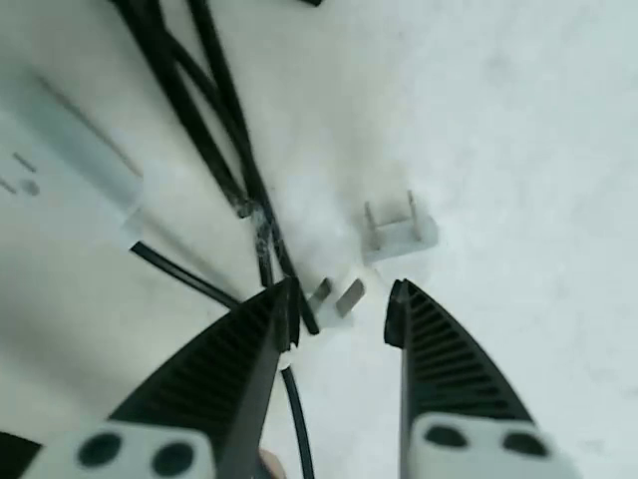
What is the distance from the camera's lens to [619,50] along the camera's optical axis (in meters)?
0.11

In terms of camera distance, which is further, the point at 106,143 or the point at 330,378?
the point at 330,378

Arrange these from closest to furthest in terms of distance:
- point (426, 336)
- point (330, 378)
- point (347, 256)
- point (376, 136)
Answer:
1. point (426, 336)
2. point (376, 136)
3. point (347, 256)
4. point (330, 378)

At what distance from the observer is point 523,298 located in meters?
0.15

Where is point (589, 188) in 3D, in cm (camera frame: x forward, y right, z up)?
(13.1, 7.5, 1.5)

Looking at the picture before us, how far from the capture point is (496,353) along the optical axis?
172 mm

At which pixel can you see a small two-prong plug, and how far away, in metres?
[336,295], 0.163 metres

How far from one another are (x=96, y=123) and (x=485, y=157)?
115mm

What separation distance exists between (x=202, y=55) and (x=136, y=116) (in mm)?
29

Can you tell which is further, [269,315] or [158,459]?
[269,315]

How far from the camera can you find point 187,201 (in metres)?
0.15

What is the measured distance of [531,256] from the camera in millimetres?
146

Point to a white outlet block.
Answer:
[61, 165]

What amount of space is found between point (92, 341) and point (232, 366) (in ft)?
0.41

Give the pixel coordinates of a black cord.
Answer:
(205,145)

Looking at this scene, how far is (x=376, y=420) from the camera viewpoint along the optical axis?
204 millimetres

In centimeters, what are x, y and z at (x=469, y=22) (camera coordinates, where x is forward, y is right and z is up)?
(10.9, 3.4, 5.3)

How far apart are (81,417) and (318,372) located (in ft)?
0.43

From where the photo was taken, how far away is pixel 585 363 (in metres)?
0.17

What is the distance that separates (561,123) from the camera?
0.12 meters
